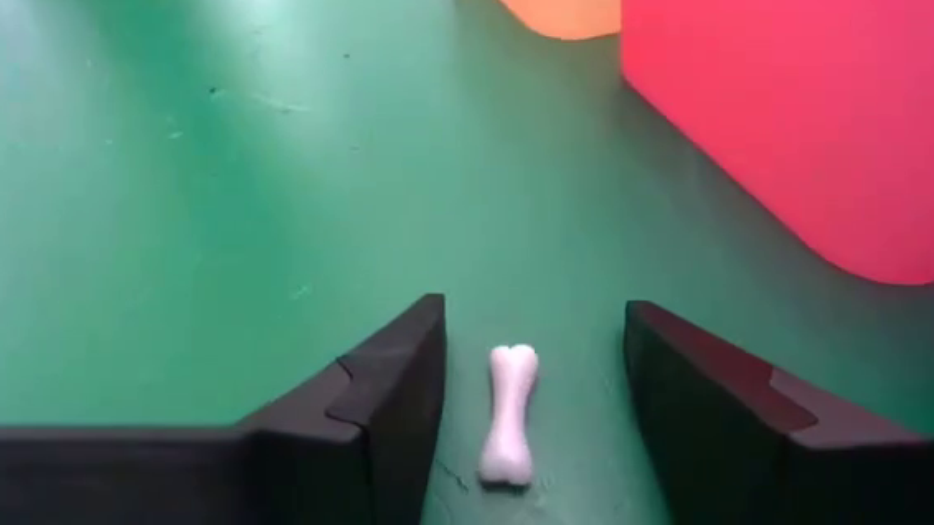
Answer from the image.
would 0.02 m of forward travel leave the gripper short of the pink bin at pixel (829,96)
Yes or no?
no
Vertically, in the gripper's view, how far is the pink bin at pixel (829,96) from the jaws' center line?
0.044 m up
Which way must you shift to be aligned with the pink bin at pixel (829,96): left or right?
right
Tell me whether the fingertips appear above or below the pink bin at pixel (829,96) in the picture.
below
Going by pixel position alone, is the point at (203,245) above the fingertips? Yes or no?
yes
